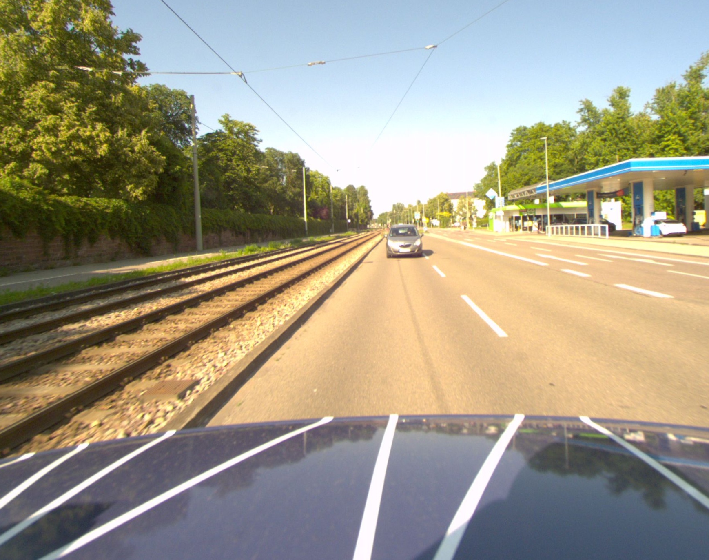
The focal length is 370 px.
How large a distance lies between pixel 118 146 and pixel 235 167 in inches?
889

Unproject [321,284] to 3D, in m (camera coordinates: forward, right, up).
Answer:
(11.03, -0.88, -0.08)

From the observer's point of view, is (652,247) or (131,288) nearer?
(131,288)

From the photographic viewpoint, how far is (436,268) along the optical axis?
13770 mm

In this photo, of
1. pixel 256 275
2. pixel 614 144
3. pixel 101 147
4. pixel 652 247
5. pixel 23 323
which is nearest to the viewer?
pixel 23 323

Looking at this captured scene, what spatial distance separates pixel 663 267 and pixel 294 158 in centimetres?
6418

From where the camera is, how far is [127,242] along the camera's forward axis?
2044 cm

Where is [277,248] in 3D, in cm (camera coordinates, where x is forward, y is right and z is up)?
(2750, -536, 242)

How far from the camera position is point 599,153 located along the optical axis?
5020 cm

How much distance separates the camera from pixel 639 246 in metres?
19.9

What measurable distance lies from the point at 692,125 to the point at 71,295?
6454 cm

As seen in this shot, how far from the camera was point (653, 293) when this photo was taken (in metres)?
7.71

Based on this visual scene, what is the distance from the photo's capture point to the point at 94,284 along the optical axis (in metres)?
12.0

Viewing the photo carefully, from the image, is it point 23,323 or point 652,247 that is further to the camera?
point 652,247

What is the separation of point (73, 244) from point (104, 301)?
902 cm

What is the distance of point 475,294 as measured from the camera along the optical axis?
8.57 meters

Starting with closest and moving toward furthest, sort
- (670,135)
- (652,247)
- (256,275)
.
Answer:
1. (256,275)
2. (652,247)
3. (670,135)

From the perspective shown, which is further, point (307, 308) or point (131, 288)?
point (131, 288)

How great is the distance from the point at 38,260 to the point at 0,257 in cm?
141

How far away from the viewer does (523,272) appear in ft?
37.8

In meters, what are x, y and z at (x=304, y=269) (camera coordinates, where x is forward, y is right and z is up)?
(16.01, -2.01, 0.50)

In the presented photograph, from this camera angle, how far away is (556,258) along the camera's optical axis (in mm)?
15804

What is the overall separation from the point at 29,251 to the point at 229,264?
709 cm
